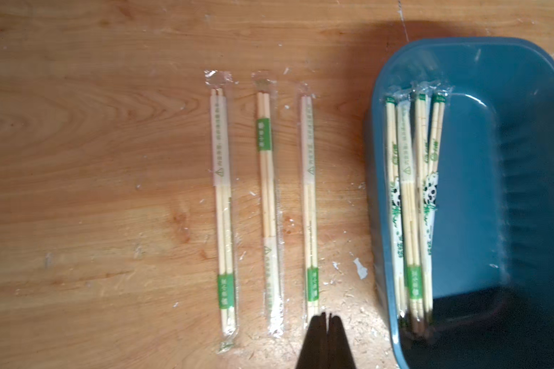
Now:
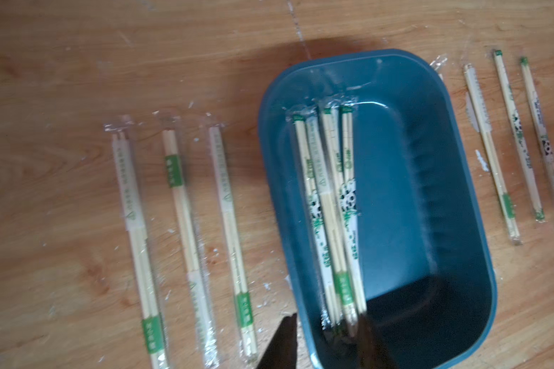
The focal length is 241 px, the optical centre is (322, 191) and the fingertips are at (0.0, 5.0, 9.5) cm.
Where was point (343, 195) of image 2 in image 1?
[426, 187]
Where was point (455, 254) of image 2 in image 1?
[537, 269]
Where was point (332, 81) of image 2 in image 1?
[427, 66]
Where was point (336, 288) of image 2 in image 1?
[406, 281]
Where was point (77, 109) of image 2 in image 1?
[181, 59]
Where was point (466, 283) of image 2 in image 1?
[546, 302]
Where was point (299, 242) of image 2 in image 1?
[381, 226]
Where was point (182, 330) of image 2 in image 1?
[251, 293]
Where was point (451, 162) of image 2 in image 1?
out of view
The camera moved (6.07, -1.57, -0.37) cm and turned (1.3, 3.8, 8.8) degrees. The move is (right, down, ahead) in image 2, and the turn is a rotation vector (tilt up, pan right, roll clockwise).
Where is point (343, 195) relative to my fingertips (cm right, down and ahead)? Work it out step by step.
In image 1: (426, 187)
Lens distortion: small
Without the rotation = (426, 187) rotated by (-1.3, -3.8, -8.8) degrees = (406, 178)
Shift in x = 406 - 343 = 63 px
Pixels from centre = 406 - 322 = 84 px
Depth = (focal length * move right - pixels from centre * move ahead) / shift = (241 * 6.07 - 84 * (-0.37)) / 63 = (1462.87 - (-31.08)) / 63 = 1493.95 / 63 = 23.7 cm
Right of the camera = (x - centre x) * depth / focal length = (343 - 322) * 23.7 / 241 = 2.1 cm
Down from the camera = (y - centre y) * depth / focal length = (195 - 191) * 23.7 / 241 = 0.4 cm
Offset = (right, down, depth) - fingertips = (2.1, 0.4, 23.7) - (0.0, 5.0, 9.5) = (2.1, -4.6, 14.2) cm
If I closed now, would that point be between the fingertips? no
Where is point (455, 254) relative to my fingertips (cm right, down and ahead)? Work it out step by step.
In image 1: (537, 269)
Lens distortion: small
Without the rotation = (537, 269) rotated by (-1.3, -3.8, -8.8) degrees = (520, 239)
Shift in x = 520 - 455 = 65 px
Pixels from centre = 520 - 322 = 198 px
Depth = (focal length * move right - pixels from centre * move ahead) / shift = (241 * 6.07 - 198 * (-0.37)) / 65 = (1462.87 - (-73.26)) / 65 = 1536.13 / 65 = 23.6 cm
Right of the camera ≈ 13.1 cm
Down from the camera ≈ 5.8 cm
Offset = (right, down, depth) - fingertips = (13.1, 5.8, 23.6) - (0.0, 5.0, 9.5) = (13.1, 0.8, 14.1) cm
If I closed now, would that point be between the fingertips? no
